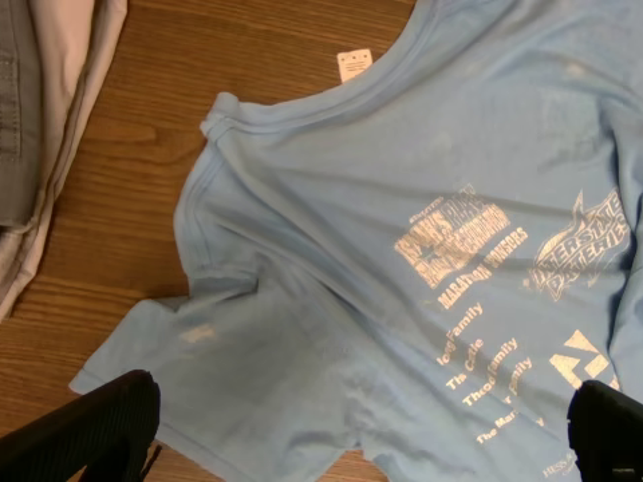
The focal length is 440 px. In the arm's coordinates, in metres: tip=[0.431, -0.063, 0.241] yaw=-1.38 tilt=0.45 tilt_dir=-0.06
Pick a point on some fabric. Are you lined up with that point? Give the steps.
Fabric: at (78, 26)
Going straight down, the gripper lands at: (328, 279)
Gap right in the picture ≈ -0.165 m
Gap up in the picture ≈ 0.168 m
Picture right, in the arm's axes = (cos(yaw), sin(yaw)) = (cos(-1.38), sin(-1.38)) = (0.190, -0.982)
Picture up, in the arm's axes = (-sin(yaw), cos(yaw)) = (0.982, 0.190)
Move = gap right · picture right + gap up · picture up = -0.165 · (0.190, -0.982) + 0.168 · (0.982, 0.190) = (0.134, 0.194) m
Goal = tip + move = (0.431, -0.063) + (0.134, 0.194) = (0.565, 0.131) m
Length of the move = √(0.134² + 0.194²) = 0.236 m
Lined up (within 0.02 m)? 0.236 ≥ 0.02, so no
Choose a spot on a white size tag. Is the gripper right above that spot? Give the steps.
White size tag: at (355, 60)
Going straight down, the gripper lands at: (328, 279)
Gap right in the picture ≈ 0.019 m
Gap up in the picture ≈ 0.168 m
Picture right, in the arm's axes = (cos(yaw), sin(yaw)) = (cos(-1.38), sin(-1.38)) = (0.190, -0.982)
Picture up, in the arm's axes = (-sin(yaw), cos(yaw)) = (0.982, 0.190)
Move = gap right · picture right + gap up · picture up = 0.019 · (0.190, -0.982) + 0.168 · (0.982, 0.190) = (0.169, 0.013) m
Goal = tip + move = (0.431, -0.063) + (0.169, 0.013) = (0.600, -0.050) m
Length of the move = √(0.169² + 0.013²) = 0.169 m
Lined up (within 0.02 m)? 0.169 ≥ 0.02, so no
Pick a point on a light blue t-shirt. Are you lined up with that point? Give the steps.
Light blue t-shirt: at (436, 214)
Going straight down, the gripper lands at: (328, 279)
Gap right in the picture ≈ 0.084 m
Gap up in the picture ≈ 0.050 m
Picture right, in the arm's axes = (cos(yaw), sin(yaw)) = (cos(-1.38), sin(-1.38)) = (0.190, -0.982)
Picture up, in the arm's axes = (-sin(yaw), cos(yaw)) = (0.982, 0.190)
Move = gap right · picture right + gap up · picture up = 0.084 · (0.190, -0.982) + 0.050 · (0.982, 0.190) = (0.065, -0.073) m
Goal = tip + move = (0.431, -0.063) + (0.065, -0.073) = (0.496, -0.136) m
Length of the move = √(0.065² + (-0.073)²) = 0.098 m
Lined up (within 0.02 m)? 0.098 ≥ 0.02, so no
